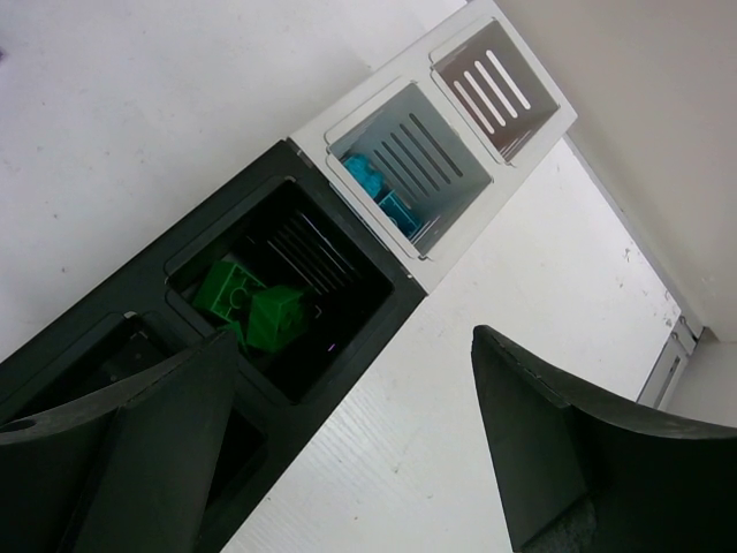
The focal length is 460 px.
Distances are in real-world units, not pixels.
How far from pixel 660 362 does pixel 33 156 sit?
63.7cm

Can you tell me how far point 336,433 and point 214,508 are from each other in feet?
0.542

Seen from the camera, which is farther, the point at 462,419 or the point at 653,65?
the point at 653,65

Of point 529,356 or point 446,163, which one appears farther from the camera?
point 446,163

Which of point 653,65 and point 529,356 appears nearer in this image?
point 529,356

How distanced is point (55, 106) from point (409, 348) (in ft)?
0.990

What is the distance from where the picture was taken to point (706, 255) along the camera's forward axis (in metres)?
0.528

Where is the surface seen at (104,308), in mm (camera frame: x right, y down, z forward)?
(-102, 11, 172)

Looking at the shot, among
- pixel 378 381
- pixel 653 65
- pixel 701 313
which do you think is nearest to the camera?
pixel 378 381

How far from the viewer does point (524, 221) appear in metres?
0.459

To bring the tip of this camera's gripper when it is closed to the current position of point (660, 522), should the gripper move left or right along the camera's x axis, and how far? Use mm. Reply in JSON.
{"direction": "right", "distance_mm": 42}

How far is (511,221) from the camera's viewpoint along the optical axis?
0.451 m

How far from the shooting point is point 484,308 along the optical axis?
1.365 feet

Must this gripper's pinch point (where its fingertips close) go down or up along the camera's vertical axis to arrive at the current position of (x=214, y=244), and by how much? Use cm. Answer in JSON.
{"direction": "up", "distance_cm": 3.5}

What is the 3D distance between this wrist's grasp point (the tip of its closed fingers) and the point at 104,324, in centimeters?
9.8

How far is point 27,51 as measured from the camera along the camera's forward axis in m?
0.290

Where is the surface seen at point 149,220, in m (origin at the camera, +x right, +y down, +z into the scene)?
(-0.149, -0.040, 0.305)

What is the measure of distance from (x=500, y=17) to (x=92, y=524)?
1.112ft

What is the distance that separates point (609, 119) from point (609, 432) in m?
0.531

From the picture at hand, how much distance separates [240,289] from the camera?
0.276 m

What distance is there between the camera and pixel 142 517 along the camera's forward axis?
8.7cm

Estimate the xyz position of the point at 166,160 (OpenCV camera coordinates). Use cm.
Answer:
(-14.3, -8.3, 31.6)

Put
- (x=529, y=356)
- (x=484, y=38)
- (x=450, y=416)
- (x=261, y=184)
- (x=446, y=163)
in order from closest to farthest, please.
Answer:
(x=529, y=356) < (x=261, y=184) < (x=446, y=163) < (x=484, y=38) < (x=450, y=416)

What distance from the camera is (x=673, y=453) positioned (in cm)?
5.1

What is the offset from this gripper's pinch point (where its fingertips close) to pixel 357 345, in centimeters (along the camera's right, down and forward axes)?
(-0.1, 1.1, 6.5)

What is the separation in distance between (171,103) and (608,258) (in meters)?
0.460

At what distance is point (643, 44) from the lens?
432mm
